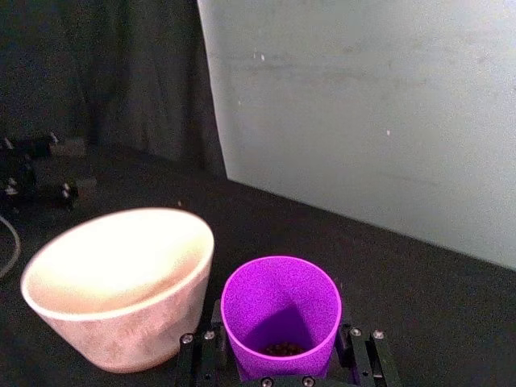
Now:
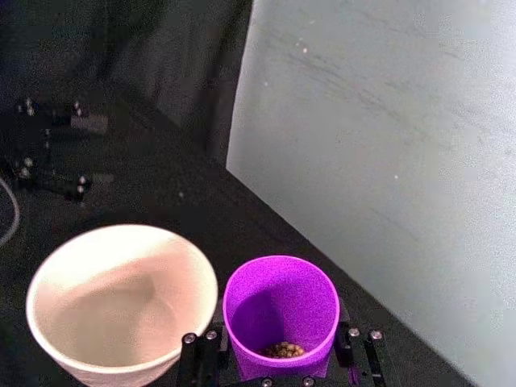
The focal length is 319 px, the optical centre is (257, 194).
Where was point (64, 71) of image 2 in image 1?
hidden
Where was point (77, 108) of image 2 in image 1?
[53, 136]
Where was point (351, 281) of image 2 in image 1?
[370, 224]
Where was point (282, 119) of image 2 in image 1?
[266, 127]
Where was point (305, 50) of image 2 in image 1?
[262, 57]
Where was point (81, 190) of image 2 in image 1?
[66, 195]
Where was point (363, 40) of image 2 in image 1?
[308, 25]
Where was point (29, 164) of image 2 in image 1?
[13, 182]
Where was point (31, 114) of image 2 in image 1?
[10, 148]
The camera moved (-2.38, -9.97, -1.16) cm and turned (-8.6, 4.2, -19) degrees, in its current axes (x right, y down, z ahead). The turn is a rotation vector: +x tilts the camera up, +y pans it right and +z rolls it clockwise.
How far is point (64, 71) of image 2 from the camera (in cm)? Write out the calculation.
Same point in image 1: hidden, so can't triangulate
Depth ~ 71.5 cm
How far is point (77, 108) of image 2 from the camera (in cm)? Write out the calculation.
Same point in image 1: (53, 136)
Lens distortion: small
Without the rotation = (53, 136) rotated by (8.6, -4.2, 19) degrees = (48, 5)
Disparity in y = 5 - 108 = -103 px
Pixels from centre = 5 - 194 = -189 px
Depth = (focal length * move down - pixels from centre * move ahead) / disparity = (319 * (-9.97) - (-189) * (-1.16)) / (-103) = (-3180.43 - 219.24) / (-103) = -3399.67 / (-103) = 33.0 cm
